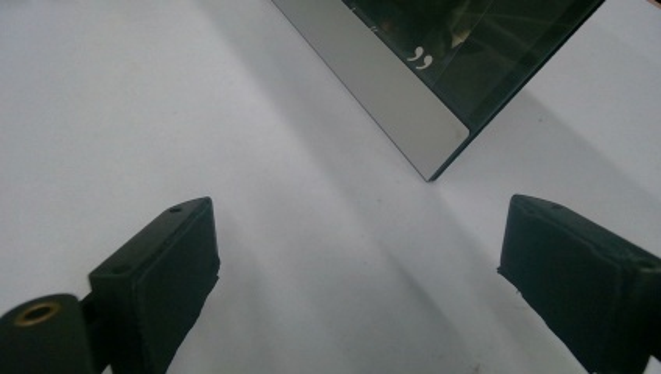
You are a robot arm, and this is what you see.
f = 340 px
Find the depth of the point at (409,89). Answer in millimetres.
~137 millimetres
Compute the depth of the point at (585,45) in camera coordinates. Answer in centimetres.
~23.8 centimetres
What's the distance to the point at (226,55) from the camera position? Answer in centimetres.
~16.2 centimetres
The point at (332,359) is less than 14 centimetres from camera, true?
Yes
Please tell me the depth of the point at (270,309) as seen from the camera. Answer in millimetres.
~105 millimetres
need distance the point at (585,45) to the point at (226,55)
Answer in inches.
~9.7 inches
